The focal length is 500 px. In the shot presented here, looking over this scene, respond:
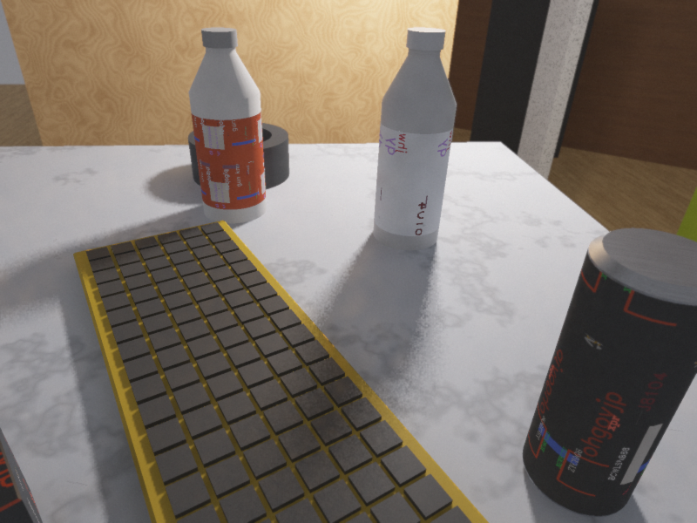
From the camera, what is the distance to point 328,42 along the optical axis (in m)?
0.941

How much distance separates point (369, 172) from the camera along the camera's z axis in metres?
0.627

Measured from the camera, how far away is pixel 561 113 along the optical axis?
1.618 m

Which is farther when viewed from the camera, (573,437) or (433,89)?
(433,89)

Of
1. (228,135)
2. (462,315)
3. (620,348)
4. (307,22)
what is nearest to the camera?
(620,348)

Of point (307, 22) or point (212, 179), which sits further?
point (307, 22)

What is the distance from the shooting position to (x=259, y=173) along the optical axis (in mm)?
488

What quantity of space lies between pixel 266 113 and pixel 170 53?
201 mm

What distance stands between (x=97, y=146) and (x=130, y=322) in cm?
44.0

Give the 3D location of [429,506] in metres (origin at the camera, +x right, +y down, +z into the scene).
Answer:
(0.037, 0.111, 0.226)

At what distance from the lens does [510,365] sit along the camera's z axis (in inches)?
13.09

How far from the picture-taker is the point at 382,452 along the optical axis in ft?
0.823

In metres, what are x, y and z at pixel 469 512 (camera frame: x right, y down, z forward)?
(0.055, 0.115, 0.228)

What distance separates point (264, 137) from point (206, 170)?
15.9 centimetres

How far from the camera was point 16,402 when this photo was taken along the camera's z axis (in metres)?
0.292

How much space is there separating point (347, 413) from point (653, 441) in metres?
0.144

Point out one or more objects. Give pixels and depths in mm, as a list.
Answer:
- bottle (414, 146): 409 mm
- keyboard (246, 395): 280 mm
- can (616, 370): 196 mm

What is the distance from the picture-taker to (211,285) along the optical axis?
14.62 inches
